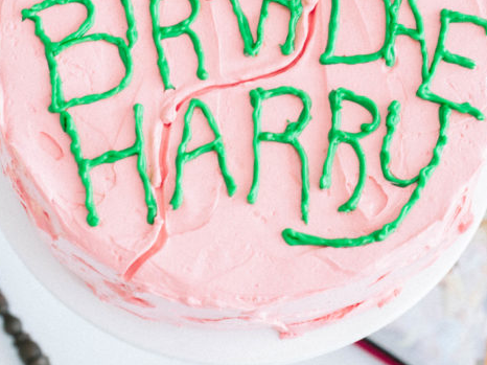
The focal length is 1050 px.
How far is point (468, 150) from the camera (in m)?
0.44
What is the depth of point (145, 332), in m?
0.46
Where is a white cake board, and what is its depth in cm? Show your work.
Location: (201, 334)
Opposite edges: (29, 269), (419, 299)
Size in the image = sqrt((419 - 29)**2 + (299 - 269)**2) = 391 px
Actual size ~ 17.2 cm
Distance from the camera = focal length * actual size / size in the image = 1050 * 17.2 / 391 = 46.2 cm
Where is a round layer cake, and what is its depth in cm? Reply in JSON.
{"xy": [248, 66], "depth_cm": 45.3}
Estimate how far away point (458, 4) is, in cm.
46.2
